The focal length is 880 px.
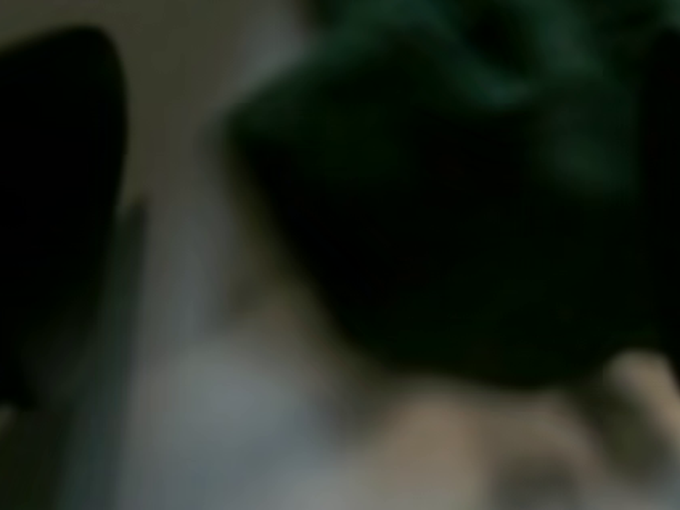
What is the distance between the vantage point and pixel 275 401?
0.14m

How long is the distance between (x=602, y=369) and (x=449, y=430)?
0.04m

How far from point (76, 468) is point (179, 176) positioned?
45mm

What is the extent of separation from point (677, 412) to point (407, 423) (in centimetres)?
6.2

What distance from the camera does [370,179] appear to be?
0.15m

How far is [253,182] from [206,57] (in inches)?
0.87

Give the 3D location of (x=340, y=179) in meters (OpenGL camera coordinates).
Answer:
(0.000, 0.013, -0.148)

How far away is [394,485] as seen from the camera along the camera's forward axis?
0.488 feet

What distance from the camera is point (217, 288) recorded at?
141mm

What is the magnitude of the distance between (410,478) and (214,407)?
0.118 feet

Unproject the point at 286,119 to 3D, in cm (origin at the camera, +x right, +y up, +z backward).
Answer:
(-0.9, 2.3, -14.7)

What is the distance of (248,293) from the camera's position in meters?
0.14

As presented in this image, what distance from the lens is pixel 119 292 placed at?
135 mm

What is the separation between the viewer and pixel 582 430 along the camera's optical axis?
0.543ft

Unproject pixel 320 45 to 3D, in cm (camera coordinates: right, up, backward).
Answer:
(-0.3, 3.7, -15.1)

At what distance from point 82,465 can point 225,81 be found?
2.46 inches

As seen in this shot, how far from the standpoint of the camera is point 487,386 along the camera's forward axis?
0.520ft

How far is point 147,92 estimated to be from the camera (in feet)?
0.46
